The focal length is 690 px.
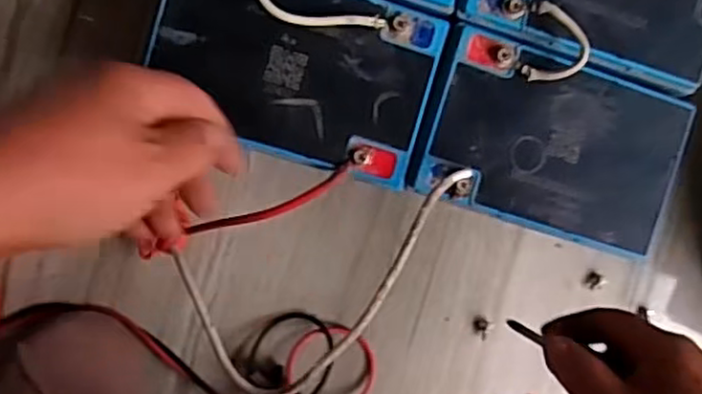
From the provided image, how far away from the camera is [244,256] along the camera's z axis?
0.475 m

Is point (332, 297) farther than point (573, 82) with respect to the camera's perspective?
Yes

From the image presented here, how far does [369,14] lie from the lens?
0.366 meters

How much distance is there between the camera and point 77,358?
1.449 feet

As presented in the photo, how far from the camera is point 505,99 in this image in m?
0.379

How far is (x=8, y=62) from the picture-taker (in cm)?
45.2

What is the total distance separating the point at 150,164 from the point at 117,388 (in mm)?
241

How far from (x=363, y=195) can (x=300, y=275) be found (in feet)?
0.232

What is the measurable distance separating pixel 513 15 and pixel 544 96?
0.048 meters

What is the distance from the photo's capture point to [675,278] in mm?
490

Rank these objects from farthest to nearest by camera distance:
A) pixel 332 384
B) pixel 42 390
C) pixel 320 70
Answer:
pixel 332 384 → pixel 42 390 → pixel 320 70

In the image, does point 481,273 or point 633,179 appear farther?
point 481,273

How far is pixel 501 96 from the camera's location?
0.378 meters

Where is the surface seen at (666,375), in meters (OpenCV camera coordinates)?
(0.151, 0.086, 0.317)

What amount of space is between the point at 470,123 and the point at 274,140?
4.23 inches

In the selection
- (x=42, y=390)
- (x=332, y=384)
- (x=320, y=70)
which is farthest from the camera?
(x=332, y=384)

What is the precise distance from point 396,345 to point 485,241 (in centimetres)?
9.8

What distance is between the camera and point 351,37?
0.369m

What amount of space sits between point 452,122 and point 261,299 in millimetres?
190

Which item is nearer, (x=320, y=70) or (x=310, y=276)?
(x=320, y=70)

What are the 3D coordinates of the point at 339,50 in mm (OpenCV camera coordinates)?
(-6, -79, 370)

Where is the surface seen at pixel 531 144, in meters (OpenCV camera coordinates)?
(0.103, -0.029, 0.381)

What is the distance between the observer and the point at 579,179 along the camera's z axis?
0.386 meters
